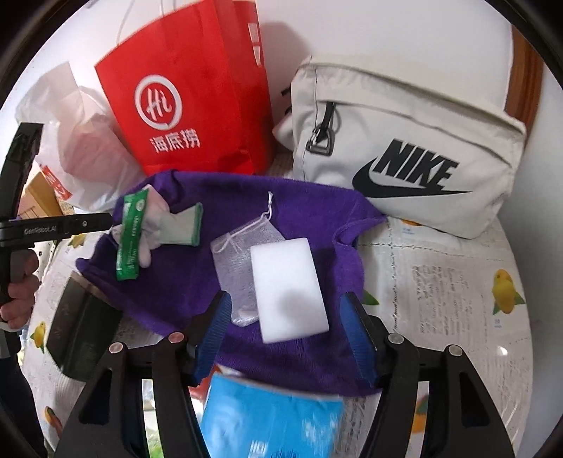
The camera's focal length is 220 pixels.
Q1. Which of the blue tissue pack or the white sponge block located at column 290, row 302 could a straight wire from the camera reach only using the longer length?
[A] the white sponge block
[B] the blue tissue pack
A1. [A] the white sponge block

Q2. If the aim is to nudge the blue tissue pack so it ends up nearer the Nike pouch, should the gripper contact the blue tissue pack on its right or left side from the camera's perspective?
[A] right
[B] left
A2. [B] left

Q3. If the white sponge block located at column 290, row 302 got shoved away from the Nike pouch, would it move to the right from the camera's view?
[A] yes
[B] no
A3. [B] no

Q4. If the photo is rotated 90 degrees clockwise, which ends up farther right: the blue tissue pack or the Nike pouch?
[A] the blue tissue pack
[B] the Nike pouch
A4. [B] the Nike pouch

Q5. Cropping in from just one edge, from which edge, top or bottom, would the blue tissue pack survive longer than the Nike pouch?
[A] bottom
[B] top
A5. [B] top

Q6. Suppose a leash fixed at the camera lets a toy go as far as the white sponge block located at column 290, row 302 at most. Could the toy get to the blue tissue pack?
[A] no
[B] yes
A6. [B] yes

